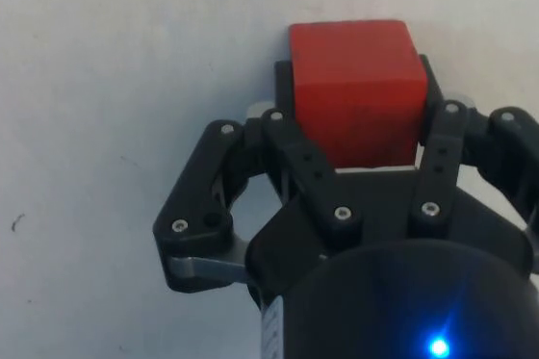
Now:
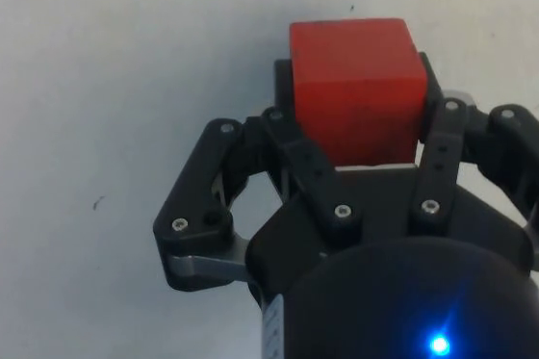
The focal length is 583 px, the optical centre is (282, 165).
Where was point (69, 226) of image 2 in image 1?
out of view
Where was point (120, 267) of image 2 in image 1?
[57, 299]
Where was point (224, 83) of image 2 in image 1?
[167, 60]
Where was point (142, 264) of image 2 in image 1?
[85, 294]
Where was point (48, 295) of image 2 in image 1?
out of view
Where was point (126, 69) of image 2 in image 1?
[29, 44]
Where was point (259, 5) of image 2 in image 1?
out of view
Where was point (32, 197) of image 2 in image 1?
out of view
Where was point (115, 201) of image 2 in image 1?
[40, 220]
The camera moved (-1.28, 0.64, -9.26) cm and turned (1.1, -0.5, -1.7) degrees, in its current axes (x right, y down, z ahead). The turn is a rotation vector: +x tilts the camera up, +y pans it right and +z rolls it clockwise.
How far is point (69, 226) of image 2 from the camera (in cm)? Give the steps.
Match in image 1: out of view, so can't triangulate
Depth: about 42.9 cm
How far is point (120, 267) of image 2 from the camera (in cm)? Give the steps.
Match in image 1: (57, 299)
Lens distortion: small
With the camera's turn undone = (57, 299) rotated by (-1.1, 0.5, 1.7) degrees = (58, 304)
Parallax in x = 58 - 120 = -62 px
Pixels from centre = 58 - 282 = -224 px
Depth = (focal length * move right - pixels from centre * move ahead) / parallax = (583 * (-1.28) - (-224) * (-9.26)) / (-62) = (-746.24 - 2074.24) / (-62) = -2820.48 / (-62) = 45.5 cm
